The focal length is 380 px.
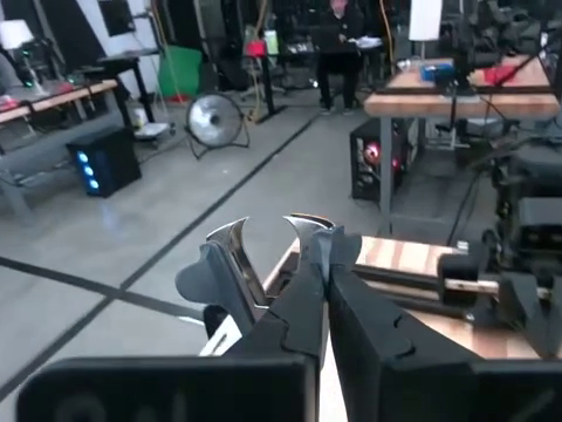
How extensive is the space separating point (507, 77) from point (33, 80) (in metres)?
3.54

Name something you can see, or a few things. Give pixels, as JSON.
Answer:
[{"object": "silver stapler remover", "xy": [234, 260]}]

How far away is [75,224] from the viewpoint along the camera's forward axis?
9.647 feet

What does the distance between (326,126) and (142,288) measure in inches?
113.05

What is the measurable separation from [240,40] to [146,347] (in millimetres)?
4410

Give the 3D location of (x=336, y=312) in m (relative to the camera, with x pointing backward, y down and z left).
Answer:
(-0.088, 0.024, -0.013)

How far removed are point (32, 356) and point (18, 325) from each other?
30.6 centimetres

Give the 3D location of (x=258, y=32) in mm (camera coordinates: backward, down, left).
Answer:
(-4351, -2042, 257)

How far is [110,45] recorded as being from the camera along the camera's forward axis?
400.4 cm

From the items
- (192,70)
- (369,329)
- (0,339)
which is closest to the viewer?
(369,329)

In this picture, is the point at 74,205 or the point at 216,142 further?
the point at 216,142

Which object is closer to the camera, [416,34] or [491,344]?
[491,344]

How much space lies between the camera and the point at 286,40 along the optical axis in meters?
4.16

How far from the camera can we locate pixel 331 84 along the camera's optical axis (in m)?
4.60

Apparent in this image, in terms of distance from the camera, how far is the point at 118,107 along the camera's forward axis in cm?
367.1

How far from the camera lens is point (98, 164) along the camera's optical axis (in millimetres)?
3203

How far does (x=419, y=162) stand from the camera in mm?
2463

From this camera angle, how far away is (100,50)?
400.1 cm
